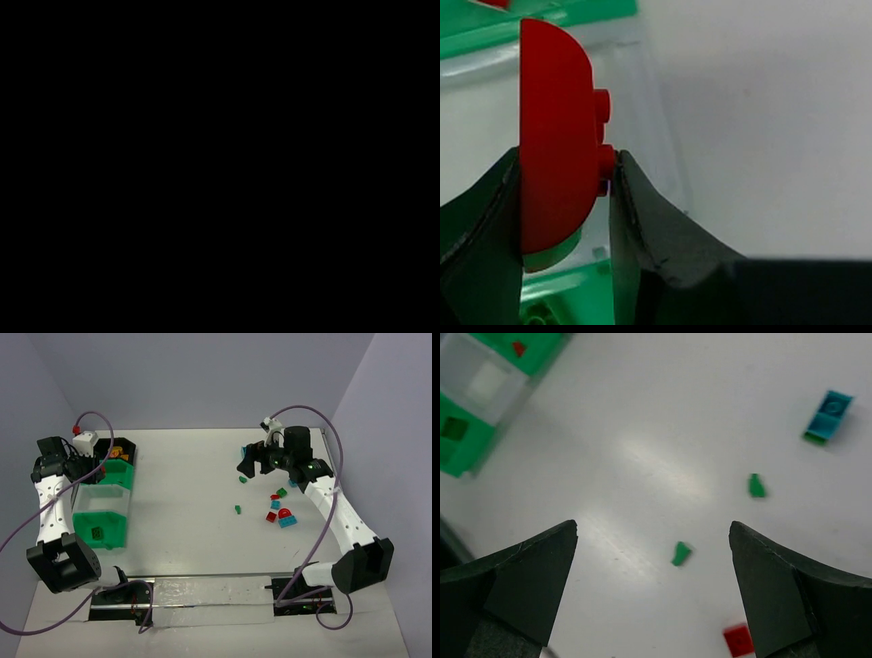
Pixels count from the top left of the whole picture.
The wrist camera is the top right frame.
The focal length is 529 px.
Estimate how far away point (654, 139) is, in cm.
30.7
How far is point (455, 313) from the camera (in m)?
0.068
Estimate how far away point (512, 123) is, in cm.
34.2
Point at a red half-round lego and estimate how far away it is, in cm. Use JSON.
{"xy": [559, 122], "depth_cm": 13.4}
